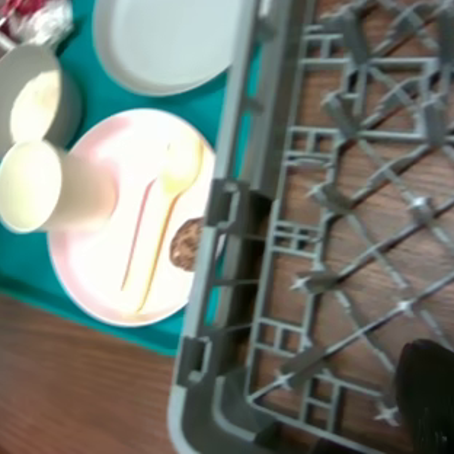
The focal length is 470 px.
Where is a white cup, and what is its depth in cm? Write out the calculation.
Pixel: (56, 192)
Edges: (55, 147), (55, 230)
Apparent size = 230 - 147 = 83 px
Physical size: about 6.8 cm
Depth = focal length * physical size / apparent size = 470 * 6.8 / 83 = 38.5 cm
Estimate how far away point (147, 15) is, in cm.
45.5
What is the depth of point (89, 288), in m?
0.43
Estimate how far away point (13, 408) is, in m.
0.47
